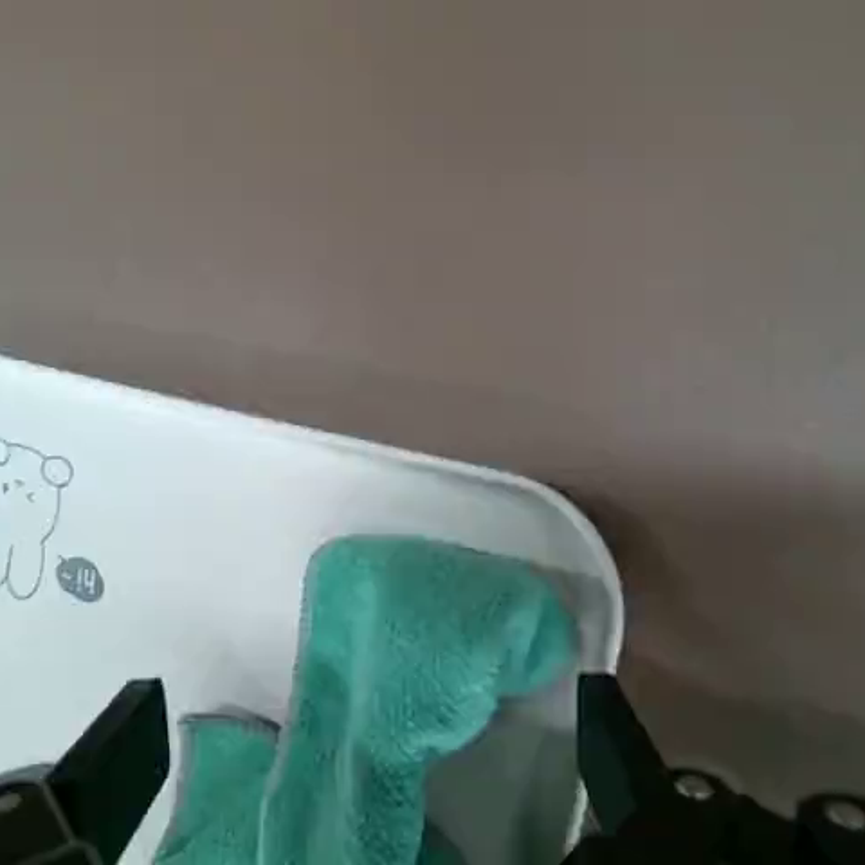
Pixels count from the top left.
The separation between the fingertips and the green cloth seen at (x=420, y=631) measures 0.017 m.
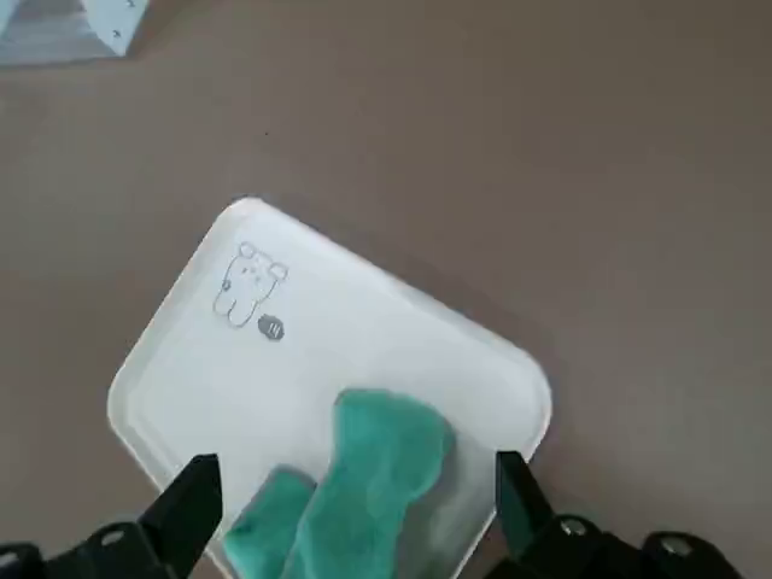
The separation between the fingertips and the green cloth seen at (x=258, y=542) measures 0.168 m.
